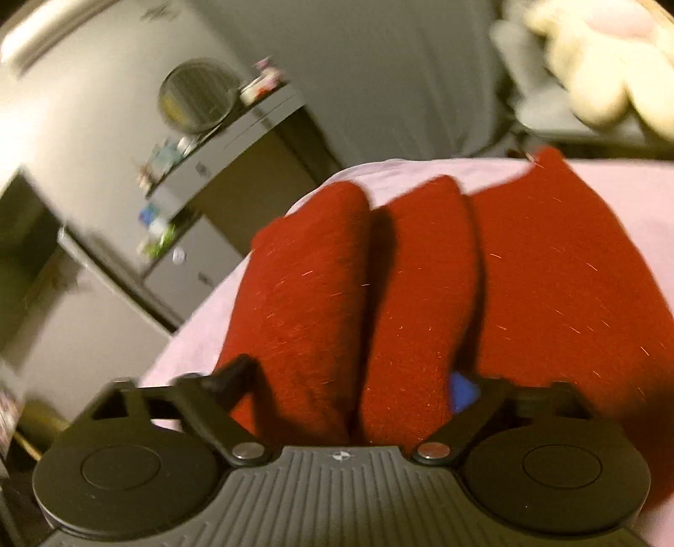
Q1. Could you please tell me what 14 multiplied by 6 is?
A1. 84

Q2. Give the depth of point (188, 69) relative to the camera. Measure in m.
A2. 1.31 m

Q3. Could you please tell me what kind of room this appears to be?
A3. A bedroom, by the look of it

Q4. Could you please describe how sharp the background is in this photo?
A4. The background is rather soft and blurry.

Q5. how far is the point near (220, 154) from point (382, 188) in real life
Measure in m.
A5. 1.11 m

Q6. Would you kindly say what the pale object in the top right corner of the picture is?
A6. It looks like a cream-coloured plush toy.

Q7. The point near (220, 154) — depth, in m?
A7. 1.25 m

